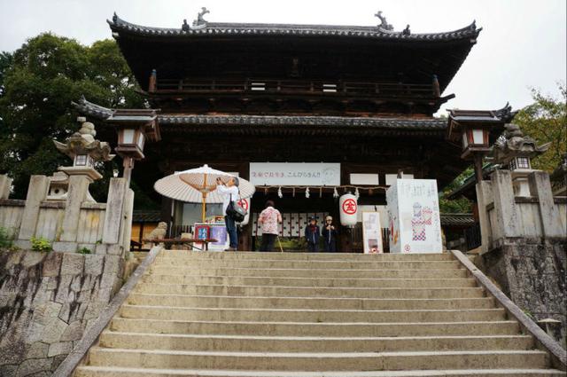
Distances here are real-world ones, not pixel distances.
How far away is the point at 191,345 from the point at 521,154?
26.8ft

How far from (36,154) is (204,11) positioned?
11066 millimetres

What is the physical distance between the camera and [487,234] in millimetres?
8141

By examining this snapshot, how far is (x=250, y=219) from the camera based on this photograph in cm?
1337

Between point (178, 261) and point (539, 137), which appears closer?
point (178, 261)

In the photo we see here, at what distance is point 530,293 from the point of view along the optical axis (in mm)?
6969

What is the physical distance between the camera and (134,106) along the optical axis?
23.3 metres

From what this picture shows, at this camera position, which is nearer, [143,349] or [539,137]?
[143,349]

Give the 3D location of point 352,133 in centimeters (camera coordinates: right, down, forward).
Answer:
(217, -174, 1246)

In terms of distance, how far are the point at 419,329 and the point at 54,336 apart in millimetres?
5689

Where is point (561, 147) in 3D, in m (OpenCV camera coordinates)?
(16.39, -2.41, 23.25)

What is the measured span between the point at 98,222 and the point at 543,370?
24.6 ft

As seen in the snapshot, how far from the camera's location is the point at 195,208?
44.4 ft

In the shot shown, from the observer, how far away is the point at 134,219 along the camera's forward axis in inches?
727

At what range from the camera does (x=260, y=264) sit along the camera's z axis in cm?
788

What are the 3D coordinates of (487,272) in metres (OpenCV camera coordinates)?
(4.06, 1.67, 7.84)

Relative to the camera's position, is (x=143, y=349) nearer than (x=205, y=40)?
Yes

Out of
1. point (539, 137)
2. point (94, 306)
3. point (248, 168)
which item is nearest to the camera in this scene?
point (94, 306)

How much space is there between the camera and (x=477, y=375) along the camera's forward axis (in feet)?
15.8

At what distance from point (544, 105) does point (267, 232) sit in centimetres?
2275

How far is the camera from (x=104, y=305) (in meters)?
6.59

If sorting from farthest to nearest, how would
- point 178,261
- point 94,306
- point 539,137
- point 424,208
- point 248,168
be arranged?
point 539,137, point 248,168, point 424,208, point 178,261, point 94,306

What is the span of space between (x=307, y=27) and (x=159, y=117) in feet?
35.6
